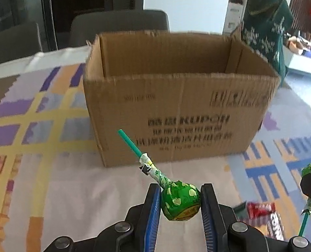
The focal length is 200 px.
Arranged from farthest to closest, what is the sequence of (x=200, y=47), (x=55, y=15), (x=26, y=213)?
1. (x=55, y=15)
2. (x=200, y=47)
3. (x=26, y=213)

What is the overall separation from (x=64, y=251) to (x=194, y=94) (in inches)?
7.39

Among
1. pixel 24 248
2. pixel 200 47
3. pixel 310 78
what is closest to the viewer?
pixel 24 248

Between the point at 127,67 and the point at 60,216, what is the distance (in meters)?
0.254

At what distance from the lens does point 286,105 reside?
419 millimetres

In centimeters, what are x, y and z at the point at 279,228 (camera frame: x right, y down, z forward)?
(15.6, 13.1, 19.8)

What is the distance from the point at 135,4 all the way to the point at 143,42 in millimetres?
1140

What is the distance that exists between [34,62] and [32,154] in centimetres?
44.3

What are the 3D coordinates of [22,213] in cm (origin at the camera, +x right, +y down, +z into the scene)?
(-19.9, 12.0, 22.7)

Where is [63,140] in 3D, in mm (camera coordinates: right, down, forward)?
(-163, 23, 330)

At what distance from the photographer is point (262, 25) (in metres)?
0.351

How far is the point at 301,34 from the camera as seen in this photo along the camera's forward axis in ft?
6.130

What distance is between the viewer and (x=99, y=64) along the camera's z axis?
0.293 m

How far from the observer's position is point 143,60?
0.326 meters

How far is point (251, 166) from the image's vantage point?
29.2 cm

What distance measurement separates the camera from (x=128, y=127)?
235 millimetres

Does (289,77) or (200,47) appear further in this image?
(289,77)

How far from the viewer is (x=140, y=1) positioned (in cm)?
117.9

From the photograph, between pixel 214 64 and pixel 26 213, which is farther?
pixel 214 64

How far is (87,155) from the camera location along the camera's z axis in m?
0.306

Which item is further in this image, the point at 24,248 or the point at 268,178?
the point at 268,178

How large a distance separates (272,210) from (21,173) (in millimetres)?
386

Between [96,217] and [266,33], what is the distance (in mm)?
473
